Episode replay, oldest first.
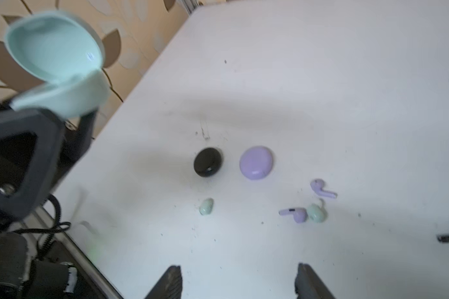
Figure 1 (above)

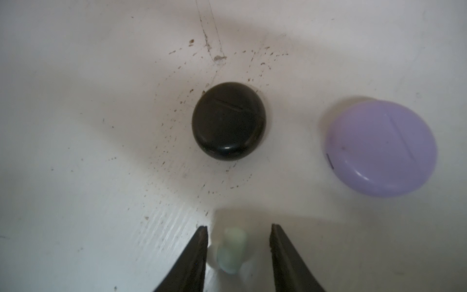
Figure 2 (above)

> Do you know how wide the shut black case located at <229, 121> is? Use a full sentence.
A grasp on the shut black case located at <229, 121> requires a jaw opening of about 4.7 centimetres.
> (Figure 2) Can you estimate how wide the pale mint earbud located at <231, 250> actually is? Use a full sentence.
Width-wise, the pale mint earbud located at <231, 250> comes in at 1.8 centimetres.
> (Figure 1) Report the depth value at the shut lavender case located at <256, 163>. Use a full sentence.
From where the picture was taken, the shut lavender case located at <256, 163> is about 31.4 centimetres away.
